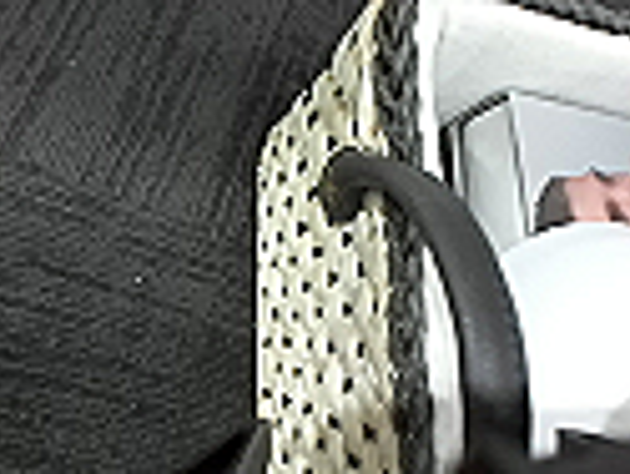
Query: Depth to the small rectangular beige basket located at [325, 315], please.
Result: It's roughly 20.4 centimetres from the lens.
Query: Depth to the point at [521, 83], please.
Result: It's roughly 21.8 centimetres from the lens.
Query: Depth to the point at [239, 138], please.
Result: It's roughly 31.2 centimetres from the lens.
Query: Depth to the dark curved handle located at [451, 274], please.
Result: It's roughly 9.7 centimetres from the lens.
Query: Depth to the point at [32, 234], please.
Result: It's roughly 25.3 centimetres from the lens.
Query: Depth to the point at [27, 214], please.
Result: It's roughly 25.4 centimetres from the lens.
